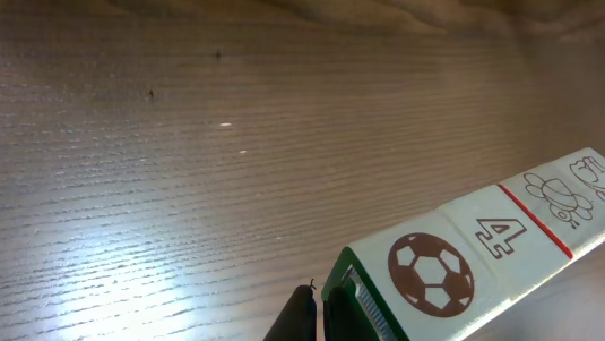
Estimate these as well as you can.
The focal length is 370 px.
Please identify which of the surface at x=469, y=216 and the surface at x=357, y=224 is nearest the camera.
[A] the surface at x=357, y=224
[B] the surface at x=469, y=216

[B]

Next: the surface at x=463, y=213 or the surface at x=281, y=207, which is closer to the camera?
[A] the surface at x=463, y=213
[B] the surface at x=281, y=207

[A]

